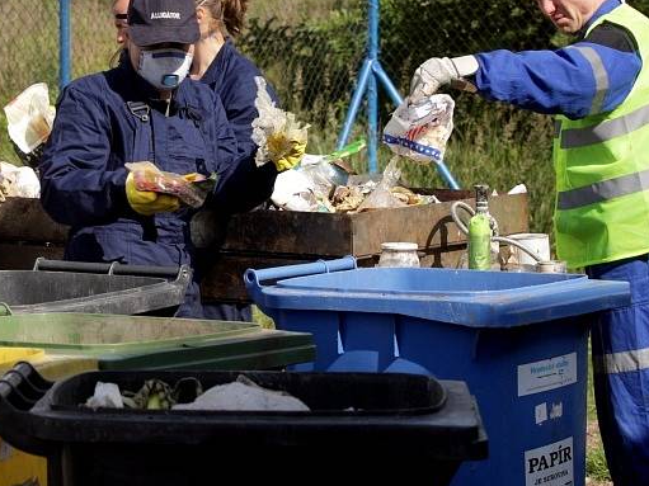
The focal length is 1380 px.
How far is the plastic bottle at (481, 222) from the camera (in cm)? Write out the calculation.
Edge pixels: (480, 185), (480, 270)
Physical size ≈ 26.3 cm
Size in the image = 270 - 185 = 85 px
Distance from the camera = focal length · physical size / size in the image = 1380 · 26.3 / 85 = 427.0 cm
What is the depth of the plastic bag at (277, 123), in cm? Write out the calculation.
Edge pixels: (263, 78), (258, 165)
Physical size ≈ 26.1 cm
Size in the image = √((263 - 258)² + (165 - 78)²) = 87 px
Distance from the camera = focal length · physical size / size in the image = 1380 · 26.1 / 87 = 414.0 cm
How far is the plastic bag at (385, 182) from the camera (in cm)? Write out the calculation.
Edge pixels: (397, 156), (361, 210)
Physical size ≈ 26.0 cm
Size in the image = √((397 - 361)² + (210 - 156)²) = 65 px
Distance from the camera = focal length · physical size / size in the image = 1380 · 26.0 / 65 = 552.0 cm
